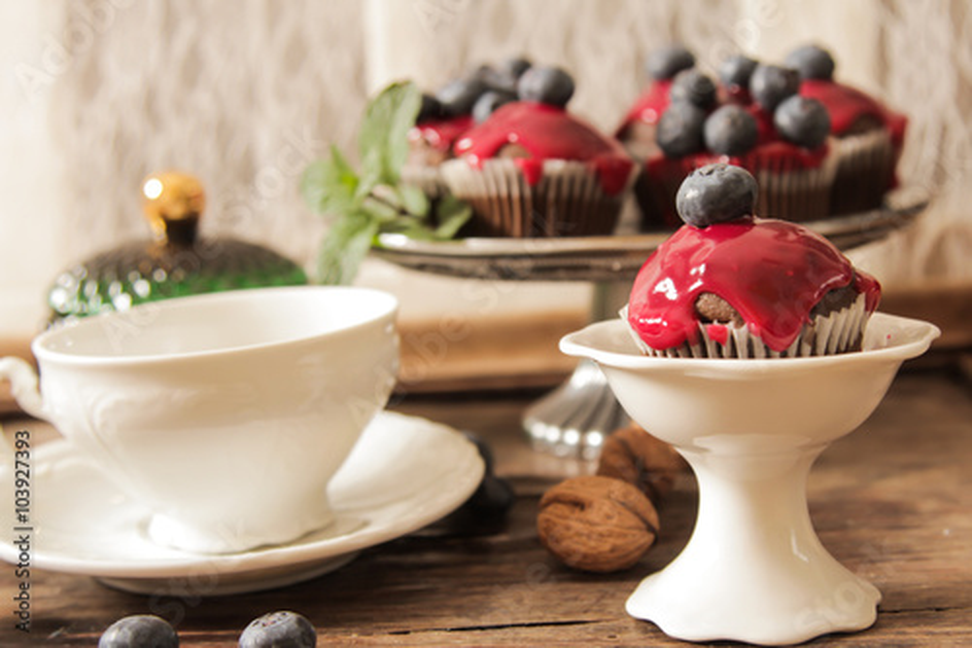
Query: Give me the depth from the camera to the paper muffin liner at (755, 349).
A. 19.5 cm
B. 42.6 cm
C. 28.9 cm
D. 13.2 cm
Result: B. 42.6 cm
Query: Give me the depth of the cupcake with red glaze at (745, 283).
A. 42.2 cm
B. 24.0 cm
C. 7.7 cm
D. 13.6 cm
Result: A. 42.2 cm
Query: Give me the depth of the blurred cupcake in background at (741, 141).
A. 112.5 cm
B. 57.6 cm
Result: B. 57.6 cm
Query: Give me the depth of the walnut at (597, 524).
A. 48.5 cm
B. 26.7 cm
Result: A. 48.5 cm
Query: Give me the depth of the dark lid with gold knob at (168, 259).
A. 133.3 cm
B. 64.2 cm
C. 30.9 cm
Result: B. 64.2 cm
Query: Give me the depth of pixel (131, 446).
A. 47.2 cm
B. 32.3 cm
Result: A. 47.2 cm
